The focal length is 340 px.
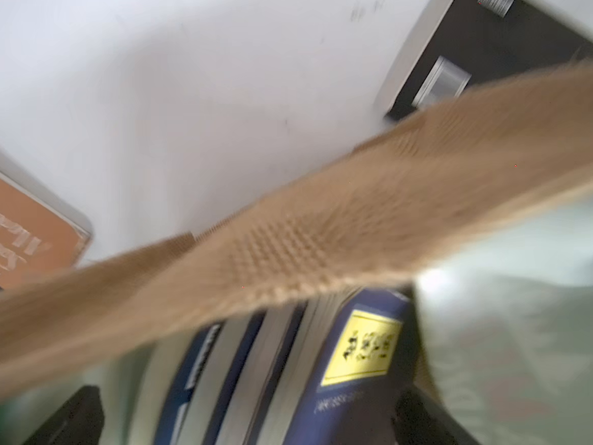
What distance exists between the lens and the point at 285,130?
0.959 ft

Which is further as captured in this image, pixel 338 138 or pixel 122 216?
pixel 338 138

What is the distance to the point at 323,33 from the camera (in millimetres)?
306

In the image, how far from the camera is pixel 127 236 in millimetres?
264

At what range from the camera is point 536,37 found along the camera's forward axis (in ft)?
1.032

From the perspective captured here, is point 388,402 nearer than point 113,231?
Yes

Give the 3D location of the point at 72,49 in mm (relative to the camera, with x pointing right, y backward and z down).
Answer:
(-197, -270, -143)

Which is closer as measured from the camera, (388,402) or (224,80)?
(388,402)

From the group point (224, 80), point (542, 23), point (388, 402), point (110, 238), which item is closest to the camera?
point (388, 402)

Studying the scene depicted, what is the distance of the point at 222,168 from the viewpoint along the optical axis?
0.281 meters

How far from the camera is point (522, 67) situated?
309 mm

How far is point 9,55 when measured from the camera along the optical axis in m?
0.261

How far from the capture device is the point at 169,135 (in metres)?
0.276

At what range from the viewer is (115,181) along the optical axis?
10.48 inches

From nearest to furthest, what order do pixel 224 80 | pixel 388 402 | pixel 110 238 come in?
pixel 388 402 < pixel 110 238 < pixel 224 80

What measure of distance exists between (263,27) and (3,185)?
0.248 metres

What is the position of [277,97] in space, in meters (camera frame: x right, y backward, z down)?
(-0.018, -0.294, -0.102)

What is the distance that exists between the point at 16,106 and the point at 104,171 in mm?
97

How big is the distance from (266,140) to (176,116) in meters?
0.080

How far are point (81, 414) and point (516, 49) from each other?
1.230 feet

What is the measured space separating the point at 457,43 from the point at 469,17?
0.086ft

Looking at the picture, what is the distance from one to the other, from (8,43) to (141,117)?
0.136 metres

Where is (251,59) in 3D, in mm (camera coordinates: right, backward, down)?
(-41, -293, -134)
